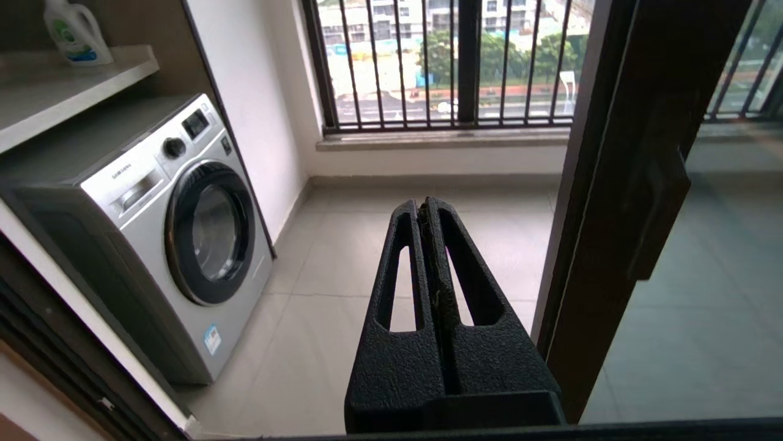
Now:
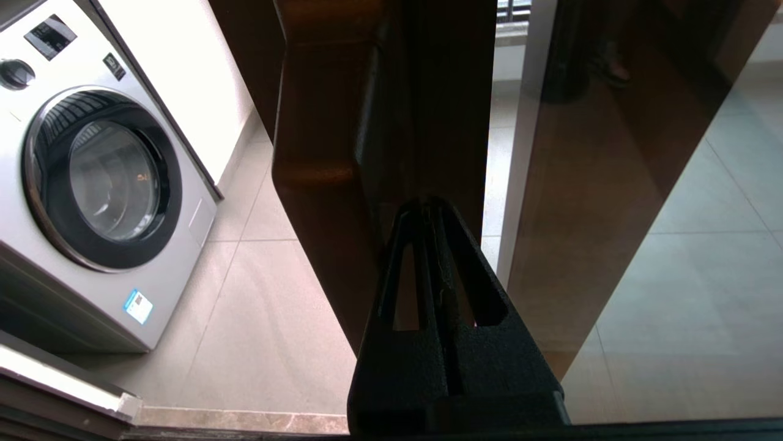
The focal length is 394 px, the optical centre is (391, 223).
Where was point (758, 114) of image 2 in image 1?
[735, 212]
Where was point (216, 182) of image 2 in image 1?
[273, 243]
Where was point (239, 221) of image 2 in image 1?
[291, 277]
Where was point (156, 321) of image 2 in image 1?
[221, 356]
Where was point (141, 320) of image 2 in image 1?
[211, 352]
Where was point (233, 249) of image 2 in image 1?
[285, 301]
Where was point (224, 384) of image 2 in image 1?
[276, 417]
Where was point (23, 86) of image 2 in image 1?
[177, 156]
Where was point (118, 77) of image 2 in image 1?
[227, 153]
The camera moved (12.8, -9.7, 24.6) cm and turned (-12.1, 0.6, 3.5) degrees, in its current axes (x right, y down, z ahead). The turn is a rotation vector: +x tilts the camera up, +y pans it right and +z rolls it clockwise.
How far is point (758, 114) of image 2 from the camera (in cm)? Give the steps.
Same point in image 1: (735, 212)
Lens distortion: too large to triangulate
Estimated depth ≈ 154.8 cm
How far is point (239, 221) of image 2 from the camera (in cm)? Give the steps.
Same point in image 1: (291, 277)
Lens distortion: small
Corrected for the turn = (291, 277) rotated by (12.1, -0.6, -3.5) degrees = (288, 200)
Shift in x = 288 − 239 = 49 px
Pixels from centre = 288 − 391 = -103 px
Depth = (focal length × move right − pixels from centre × move ahead) / shift = (394 × 12.8 − (-103) × 24.6) / 49 = (5043.2 − (-2533.8)) / 49 = 7577 / 49 = 154.6 cm
